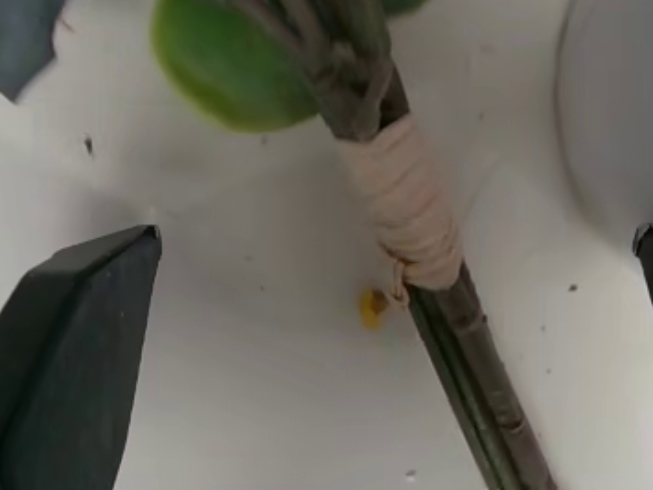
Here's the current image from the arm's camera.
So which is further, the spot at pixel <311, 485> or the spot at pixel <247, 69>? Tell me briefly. The spot at pixel <311, 485> is the more distant one.
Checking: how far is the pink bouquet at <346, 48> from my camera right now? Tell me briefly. It's roughly 0.085m from the lens.
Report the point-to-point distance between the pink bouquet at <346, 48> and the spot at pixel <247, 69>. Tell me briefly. About 0.016m apart.
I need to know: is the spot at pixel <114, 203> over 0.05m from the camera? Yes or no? yes
